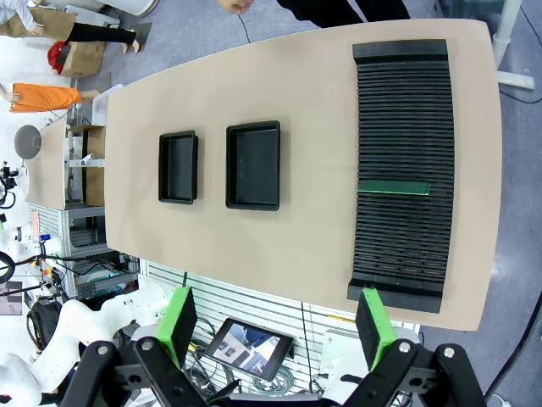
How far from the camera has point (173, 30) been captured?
197.0cm

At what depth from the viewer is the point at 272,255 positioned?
67.9cm

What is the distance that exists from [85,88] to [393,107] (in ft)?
11.603

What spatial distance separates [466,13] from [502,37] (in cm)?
17.4

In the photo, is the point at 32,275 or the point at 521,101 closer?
the point at 521,101

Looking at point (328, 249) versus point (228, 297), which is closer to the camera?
point (328, 249)

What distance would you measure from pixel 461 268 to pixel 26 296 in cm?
326.6

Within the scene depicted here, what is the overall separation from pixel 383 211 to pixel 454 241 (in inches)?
5.75

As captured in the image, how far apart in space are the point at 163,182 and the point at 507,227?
1418mm

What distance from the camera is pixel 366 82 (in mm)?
513

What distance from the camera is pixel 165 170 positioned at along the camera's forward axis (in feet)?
2.695

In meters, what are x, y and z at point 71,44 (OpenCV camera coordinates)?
(-2.072, -1.741, 2.319)

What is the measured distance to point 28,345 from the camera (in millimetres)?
2197

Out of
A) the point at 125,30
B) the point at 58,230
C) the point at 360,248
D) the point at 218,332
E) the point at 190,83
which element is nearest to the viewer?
the point at 360,248

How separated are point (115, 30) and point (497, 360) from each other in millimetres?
3501

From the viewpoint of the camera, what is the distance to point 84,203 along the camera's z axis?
2098mm

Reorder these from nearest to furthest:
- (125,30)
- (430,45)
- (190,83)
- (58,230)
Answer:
(430,45) → (190,83) → (58,230) → (125,30)

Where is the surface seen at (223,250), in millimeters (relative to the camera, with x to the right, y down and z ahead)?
(-117, 97, 750)

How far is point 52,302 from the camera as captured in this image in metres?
1.690

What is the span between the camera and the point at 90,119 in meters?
2.635

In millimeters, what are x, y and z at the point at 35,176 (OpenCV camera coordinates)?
(-1903, -283, 1914)

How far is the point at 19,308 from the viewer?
2.145 m

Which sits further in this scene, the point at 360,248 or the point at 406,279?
the point at 360,248
